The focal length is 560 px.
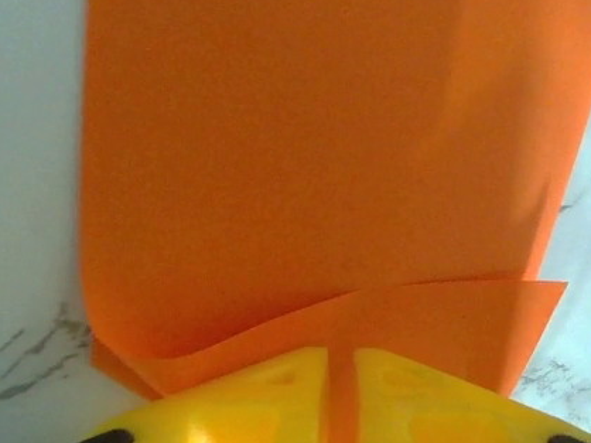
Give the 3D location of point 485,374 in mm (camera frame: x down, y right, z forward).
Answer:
(34, 43, 122)

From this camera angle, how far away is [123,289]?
68 millimetres

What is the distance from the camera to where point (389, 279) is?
0.095m

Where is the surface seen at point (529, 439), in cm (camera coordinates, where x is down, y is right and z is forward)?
(2.5, 2.6, 6.1)

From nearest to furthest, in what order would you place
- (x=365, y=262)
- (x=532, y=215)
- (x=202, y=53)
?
(x=202, y=53) < (x=365, y=262) < (x=532, y=215)

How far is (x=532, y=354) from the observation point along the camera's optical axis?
5.33 inches

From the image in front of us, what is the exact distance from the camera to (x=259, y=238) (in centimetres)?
7.7

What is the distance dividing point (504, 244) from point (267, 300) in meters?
0.056

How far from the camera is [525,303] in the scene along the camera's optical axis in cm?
12.4

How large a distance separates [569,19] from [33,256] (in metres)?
0.097

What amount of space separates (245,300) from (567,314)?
0.106 metres

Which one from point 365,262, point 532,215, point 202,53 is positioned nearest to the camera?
point 202,53

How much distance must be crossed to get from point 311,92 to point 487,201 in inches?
1.88

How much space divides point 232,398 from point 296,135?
0.116 feet

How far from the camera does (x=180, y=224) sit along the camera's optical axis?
0.228 feet

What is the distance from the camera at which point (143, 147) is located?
0.208 ft

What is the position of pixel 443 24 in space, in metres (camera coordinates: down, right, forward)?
(-0.030, 0.022, 0.082)

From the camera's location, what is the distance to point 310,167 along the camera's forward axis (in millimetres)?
77

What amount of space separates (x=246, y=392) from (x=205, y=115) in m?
0.036

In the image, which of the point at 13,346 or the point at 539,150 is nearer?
the point at 13,346

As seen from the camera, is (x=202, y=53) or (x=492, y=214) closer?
(x=202, y=53)

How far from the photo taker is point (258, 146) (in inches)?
2.82

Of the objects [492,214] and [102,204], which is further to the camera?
[492,214]
